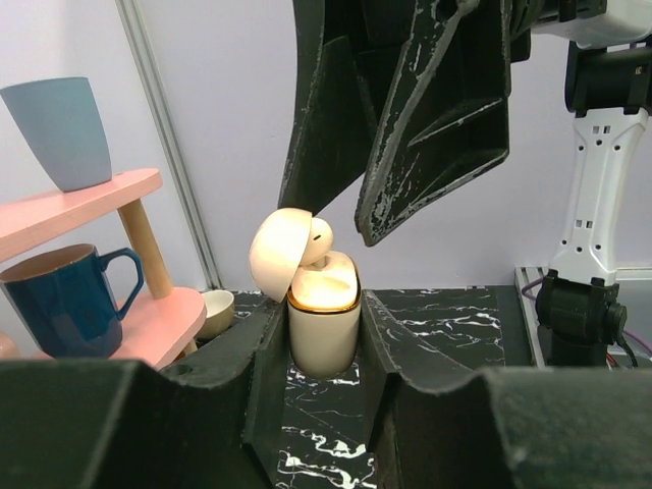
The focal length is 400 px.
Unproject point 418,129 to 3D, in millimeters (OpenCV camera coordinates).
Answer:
(33, -43, 144)

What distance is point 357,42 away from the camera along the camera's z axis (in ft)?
0.569

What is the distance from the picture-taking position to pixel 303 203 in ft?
0.536

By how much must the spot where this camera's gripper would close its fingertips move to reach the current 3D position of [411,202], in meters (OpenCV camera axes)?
(0.033, -0.037, 0.000)

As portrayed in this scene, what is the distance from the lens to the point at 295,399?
583 mm

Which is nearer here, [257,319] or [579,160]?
[257,319]

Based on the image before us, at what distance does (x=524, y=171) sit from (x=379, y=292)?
1.194 ft

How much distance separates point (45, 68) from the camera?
0.662 metres

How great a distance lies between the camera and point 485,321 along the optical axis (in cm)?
67.2

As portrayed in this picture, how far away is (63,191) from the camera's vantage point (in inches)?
16.53

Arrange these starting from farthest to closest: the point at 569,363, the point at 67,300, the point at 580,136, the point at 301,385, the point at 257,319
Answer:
the point at 301,385, the point at 569,363, the point at 580,136, the point at 67,300, the point at 257,319

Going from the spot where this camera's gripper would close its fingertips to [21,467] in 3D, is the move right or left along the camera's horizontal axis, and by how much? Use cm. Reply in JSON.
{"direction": "left", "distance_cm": 2.1}

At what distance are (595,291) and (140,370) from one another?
0.517 meters

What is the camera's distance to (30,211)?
1.125 feet

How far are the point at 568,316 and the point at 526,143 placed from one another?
382 mm

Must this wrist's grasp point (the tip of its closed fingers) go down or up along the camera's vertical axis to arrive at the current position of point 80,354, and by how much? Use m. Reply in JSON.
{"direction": "down", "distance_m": 0.086}

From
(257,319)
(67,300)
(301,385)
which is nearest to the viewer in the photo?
(257,319)

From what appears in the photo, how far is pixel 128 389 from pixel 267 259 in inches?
3.16

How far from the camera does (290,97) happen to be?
80.1 cm

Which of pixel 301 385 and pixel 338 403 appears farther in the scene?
pixel 301 385

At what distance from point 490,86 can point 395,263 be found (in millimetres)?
744

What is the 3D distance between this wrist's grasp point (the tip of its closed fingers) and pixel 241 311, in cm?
74.9

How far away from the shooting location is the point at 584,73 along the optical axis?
1.402 ft

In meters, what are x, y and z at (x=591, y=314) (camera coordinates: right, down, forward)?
(0.300, 0.075, 0.446)

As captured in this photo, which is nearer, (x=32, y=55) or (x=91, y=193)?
(x=91, y=193)

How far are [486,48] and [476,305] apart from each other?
63.8 centimetres

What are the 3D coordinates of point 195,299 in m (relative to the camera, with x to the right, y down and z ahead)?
(-0.170, 0.065, 0.509)
